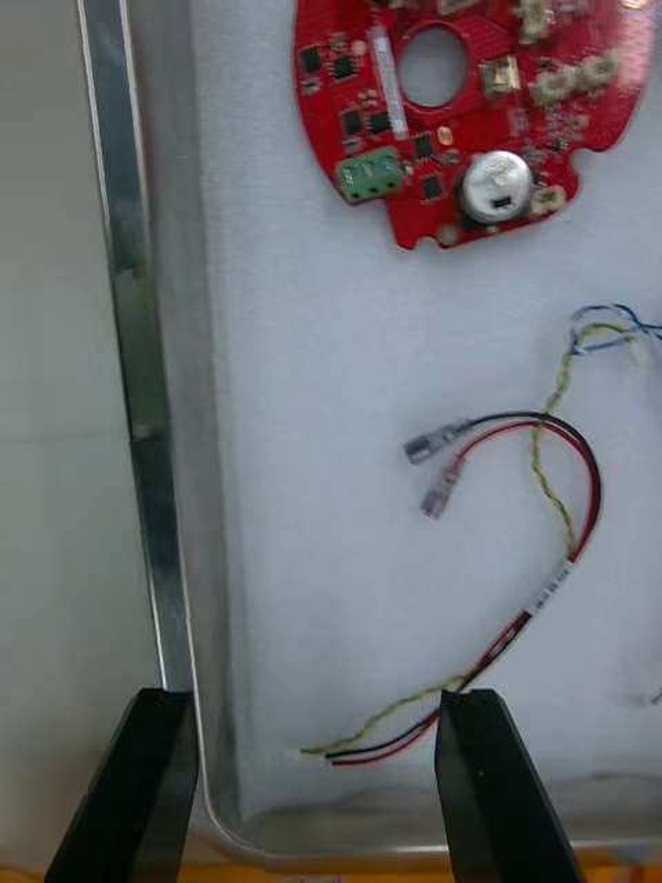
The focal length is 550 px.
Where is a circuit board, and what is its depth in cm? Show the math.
Position in the image: (455, 111)
Edge pixels: (304, 124), (626, 124)
Size in pixels = 626 − 304 = 322 px
Physical size ≈ 8.5 cm
Distance from the camera = focal length × physical size ÷ size in pixels = 550 × 8.5 ÷ 322 = 14.5 cm
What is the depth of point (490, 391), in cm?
17.4
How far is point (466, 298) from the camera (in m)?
0.166
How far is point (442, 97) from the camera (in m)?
0.146
